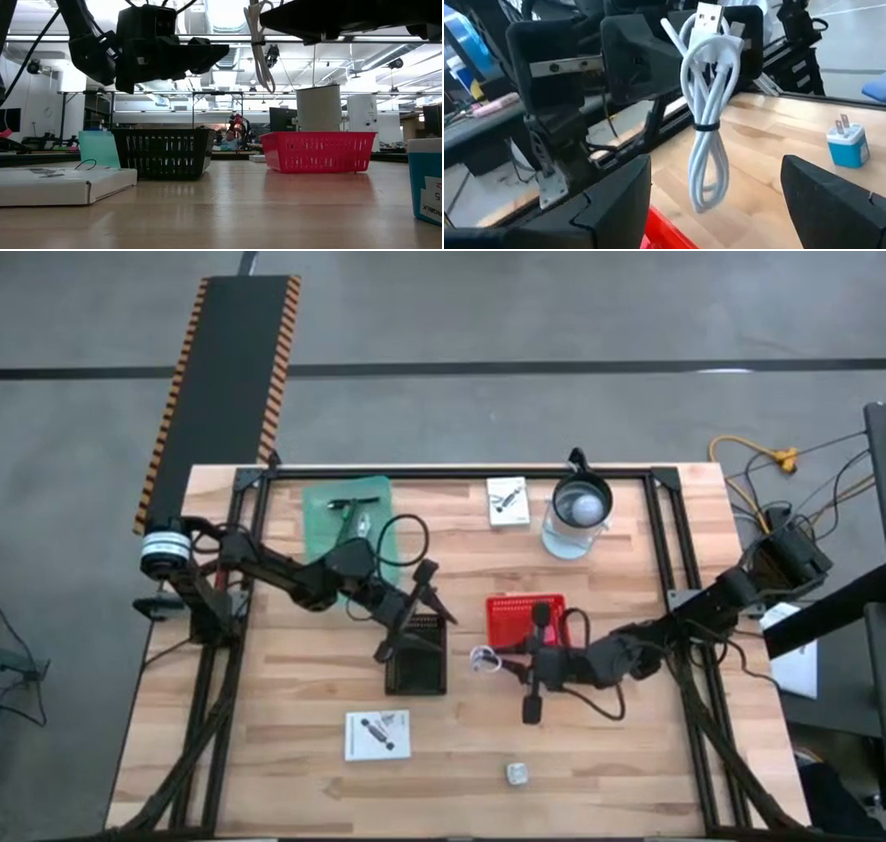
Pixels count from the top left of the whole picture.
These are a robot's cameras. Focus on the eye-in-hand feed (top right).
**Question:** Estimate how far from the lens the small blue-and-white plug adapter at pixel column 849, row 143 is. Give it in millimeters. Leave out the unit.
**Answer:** 307

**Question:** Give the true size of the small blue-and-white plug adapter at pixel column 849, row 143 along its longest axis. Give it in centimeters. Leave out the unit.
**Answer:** 5.8

